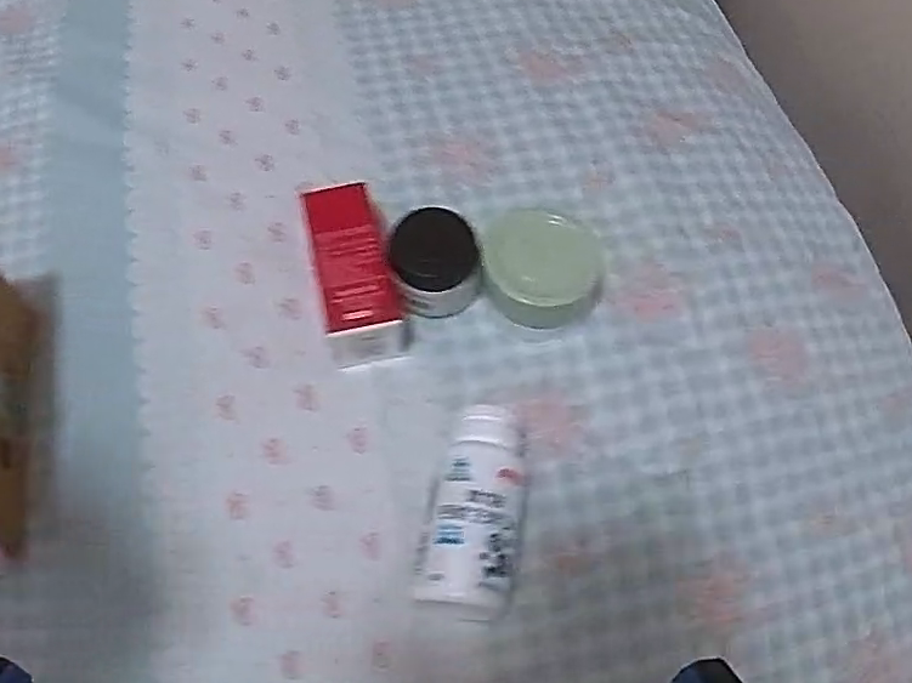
**Find the true width of the white bottle located at 469,547.**
0.046 m wide.

**What's the distance from my viewpoint to the red box located at 341,218?**
Roughly 0.425 m from the viewpoint.

